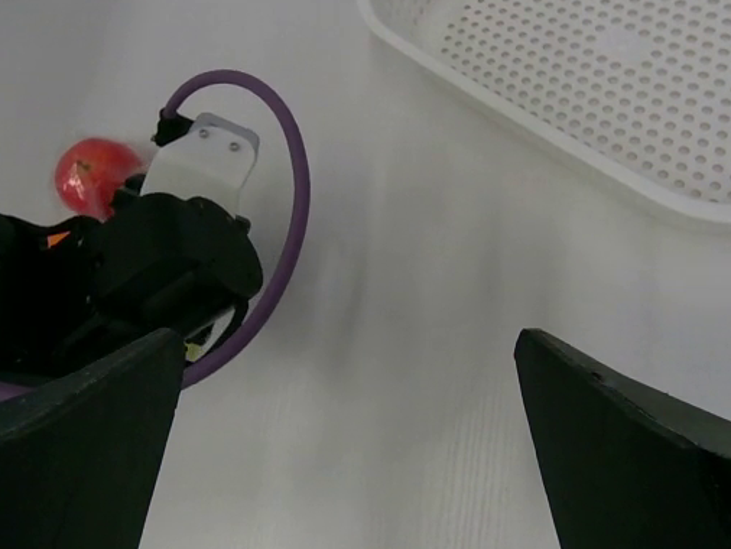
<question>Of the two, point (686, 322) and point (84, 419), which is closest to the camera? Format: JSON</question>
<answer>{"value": "point (84, 419)"}</answer>
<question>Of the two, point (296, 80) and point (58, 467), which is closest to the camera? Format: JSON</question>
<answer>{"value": "point (58, 467)"}</answer>
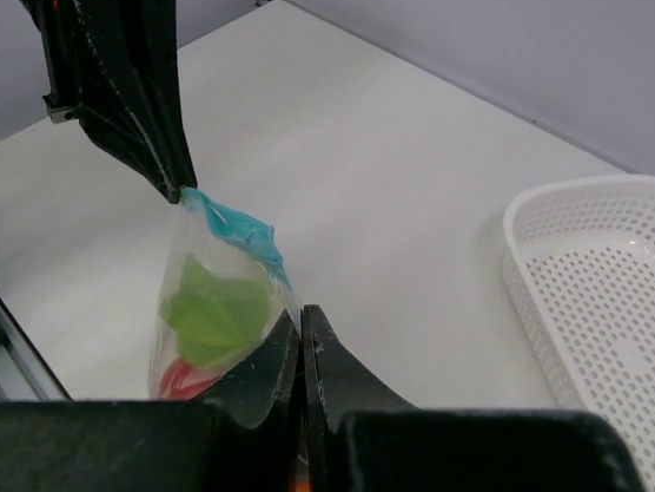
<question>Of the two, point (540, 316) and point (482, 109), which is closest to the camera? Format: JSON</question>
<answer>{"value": "point (540, 316)"}</answer>
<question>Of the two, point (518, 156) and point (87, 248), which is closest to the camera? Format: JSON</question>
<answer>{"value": "point (87, 248)"}</answer>
